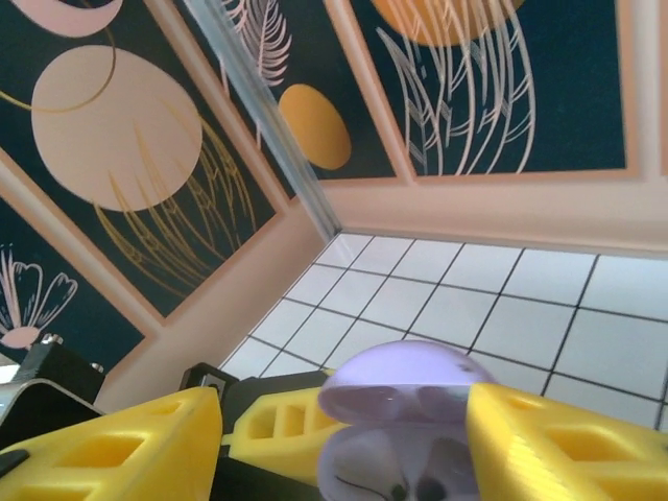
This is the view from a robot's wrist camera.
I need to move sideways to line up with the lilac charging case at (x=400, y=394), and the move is 0.6 in to the right.
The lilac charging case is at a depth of 3.9 in.
